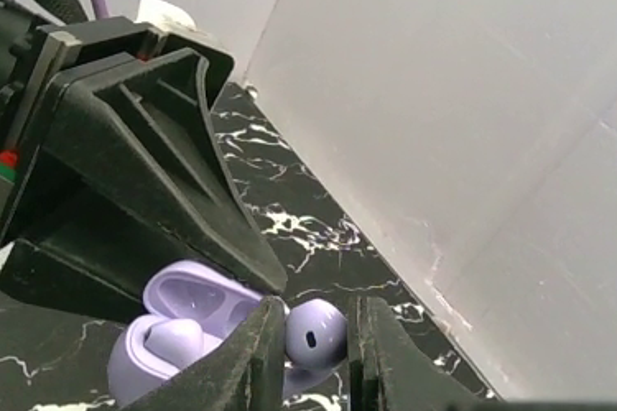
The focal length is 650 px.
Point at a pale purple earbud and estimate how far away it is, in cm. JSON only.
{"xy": [316, 327], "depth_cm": 14.6}
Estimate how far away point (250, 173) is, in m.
0.669
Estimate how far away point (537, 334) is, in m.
0.600
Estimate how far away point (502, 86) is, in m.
0.609
